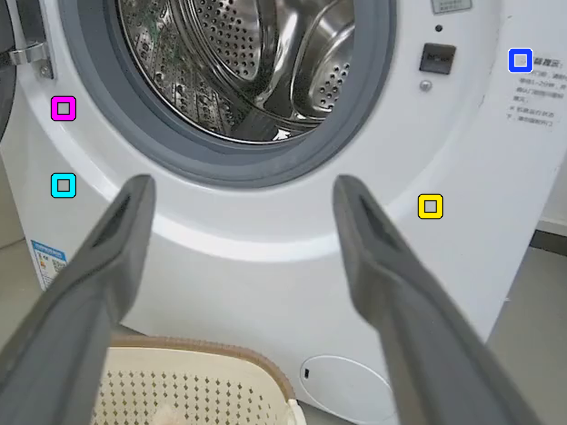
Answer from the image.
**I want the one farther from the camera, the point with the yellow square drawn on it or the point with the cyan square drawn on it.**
The point with the cyan square drawn on it is farther.

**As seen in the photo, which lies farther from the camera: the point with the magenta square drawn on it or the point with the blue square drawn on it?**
The point with the magenta square drawn on it is the more distant one.

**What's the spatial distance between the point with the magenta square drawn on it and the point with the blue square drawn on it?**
I get 462 mm.

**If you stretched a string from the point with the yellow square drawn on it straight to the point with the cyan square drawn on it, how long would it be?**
Approximately 429 mm.

